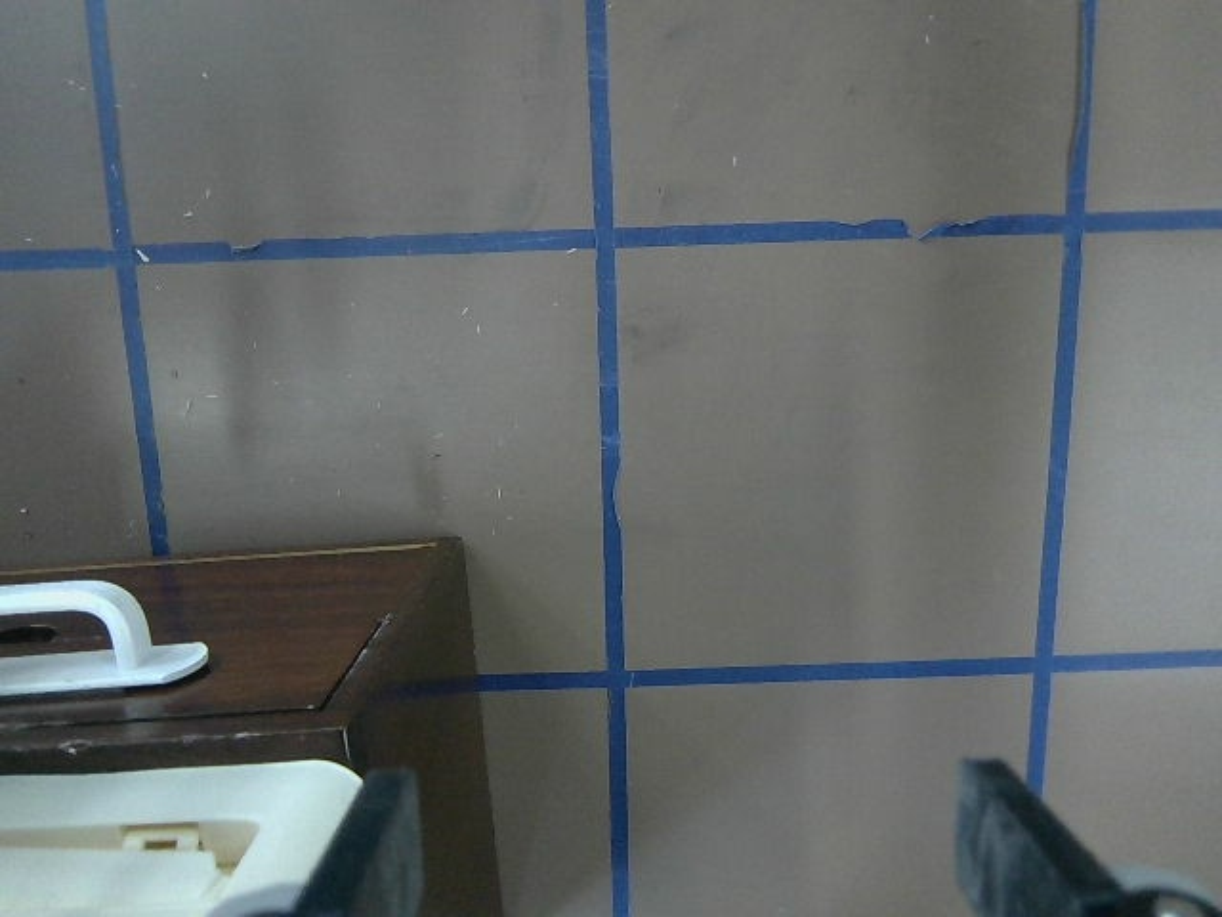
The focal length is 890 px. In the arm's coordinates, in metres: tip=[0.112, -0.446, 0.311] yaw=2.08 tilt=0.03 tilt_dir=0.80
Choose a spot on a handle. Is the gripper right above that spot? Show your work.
Handle: at (134, 663)
Going straight down, the gripper lands at: (637, 494)
Offset right in the image: about -0.190 m
Offset up in the image: about -0.033 m
Image right, in the arm's axes = (cos(yaw), sin(yaw)) = (cos(2.08), sin(2.08)) = (-0.487, 0.873)
Image up, in the arm's axes = (-sin(yaw), cos(yaw)) = (-0.873, -0.487)
Move = offset right * image right + offset up * image up = -0.190 * (-0.487, 0.873) + (-0.033) * (-0.873, -0.487) = (0.121, -0.150) m
Target = tip + move = (0.112, -0.446) + (0.121, -0.150) = (0.233, -0.596) m
Length of the move = sqrt(0.121^2 + (-0.150)^2) = 0.193 m
Lined up (within 0.02 m)? 0.193 >= 0.02, so no
